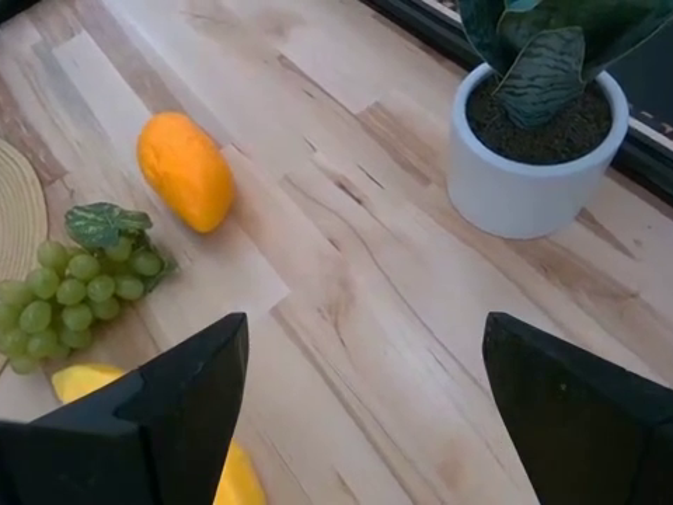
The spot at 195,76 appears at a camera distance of 434 millimeters.
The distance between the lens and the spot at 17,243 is 373 millimeters.
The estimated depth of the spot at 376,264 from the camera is 314 millimeters.
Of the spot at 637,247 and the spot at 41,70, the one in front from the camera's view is the spot at 637,247.
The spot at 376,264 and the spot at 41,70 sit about 435 millimeters from each other.
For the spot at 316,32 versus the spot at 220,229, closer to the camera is the spot at 220,229.
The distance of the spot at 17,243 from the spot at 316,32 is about 325 millimeters.
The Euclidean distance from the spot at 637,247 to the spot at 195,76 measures 393 millimeters.
